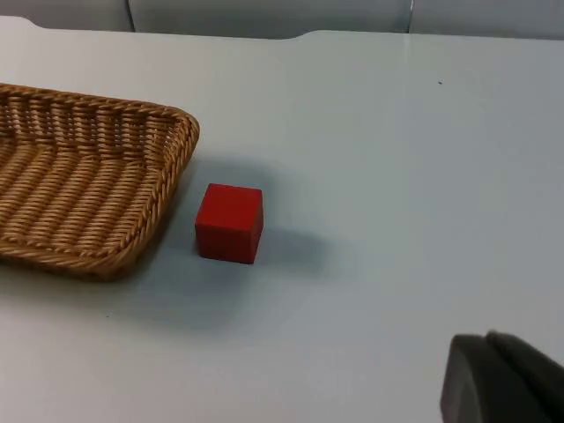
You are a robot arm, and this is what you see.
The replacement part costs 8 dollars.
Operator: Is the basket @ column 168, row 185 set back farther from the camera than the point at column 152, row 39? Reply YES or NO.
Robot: NO
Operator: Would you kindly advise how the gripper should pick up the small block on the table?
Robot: Close the fingers gently on two opposite sides of the block and lift it straight up.
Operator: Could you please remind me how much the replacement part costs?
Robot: 8 dollars
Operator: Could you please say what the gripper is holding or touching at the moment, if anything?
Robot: The gripper does not appear to be holding or touching anything.
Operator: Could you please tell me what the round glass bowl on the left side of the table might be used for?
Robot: The container on the left is actually a brown woven basket rather than a glass bowl, and it could be used to hold small items.
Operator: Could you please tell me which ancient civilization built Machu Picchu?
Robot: The Inca civilization
